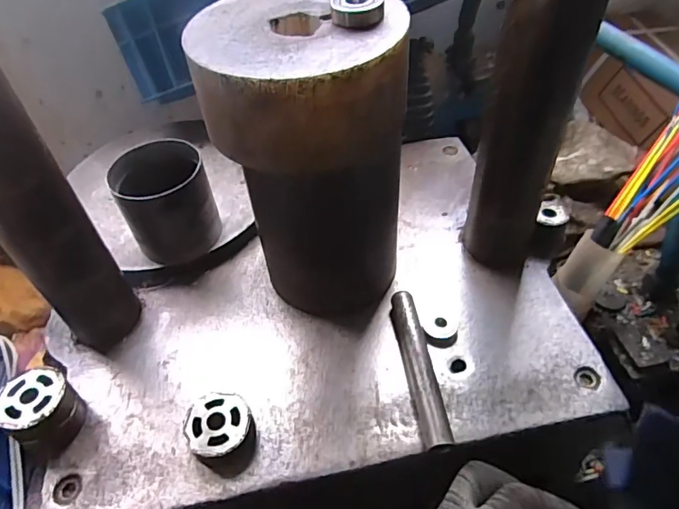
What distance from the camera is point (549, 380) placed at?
1.358 feet

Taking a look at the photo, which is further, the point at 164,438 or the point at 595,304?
the point at 595,304

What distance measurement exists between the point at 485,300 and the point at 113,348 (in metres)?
0.35

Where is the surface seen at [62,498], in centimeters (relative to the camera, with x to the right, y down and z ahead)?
(-21.0, 18.5, 37.3)

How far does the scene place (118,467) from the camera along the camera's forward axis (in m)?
0.38

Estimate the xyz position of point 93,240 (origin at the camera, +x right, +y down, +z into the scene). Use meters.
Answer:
(-0.207, -0.011, 0.407)

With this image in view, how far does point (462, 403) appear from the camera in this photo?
0.41 m

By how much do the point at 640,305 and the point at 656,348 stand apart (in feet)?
0.17

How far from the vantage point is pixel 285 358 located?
0.44 m

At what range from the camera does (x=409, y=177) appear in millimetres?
584

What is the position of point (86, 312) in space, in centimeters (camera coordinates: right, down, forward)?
(-21.7, 4.9, 41.7)

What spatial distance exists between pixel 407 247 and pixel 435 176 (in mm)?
120

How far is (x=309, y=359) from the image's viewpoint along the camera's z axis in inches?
17.23

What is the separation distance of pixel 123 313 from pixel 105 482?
0.15m

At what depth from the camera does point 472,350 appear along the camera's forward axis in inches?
17.13

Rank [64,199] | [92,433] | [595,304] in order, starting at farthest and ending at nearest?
[595,304] > [92,433] > [64,199]

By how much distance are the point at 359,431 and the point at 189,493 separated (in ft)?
0.44

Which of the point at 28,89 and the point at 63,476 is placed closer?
the point at 63,476

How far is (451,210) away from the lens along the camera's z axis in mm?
549

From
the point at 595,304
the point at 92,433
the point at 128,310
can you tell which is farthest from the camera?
the point at 595,304

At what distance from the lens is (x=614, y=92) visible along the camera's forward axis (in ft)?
2.86

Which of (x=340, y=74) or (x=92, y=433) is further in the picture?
(x=92, y=433)

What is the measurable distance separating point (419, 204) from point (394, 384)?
0.22 m
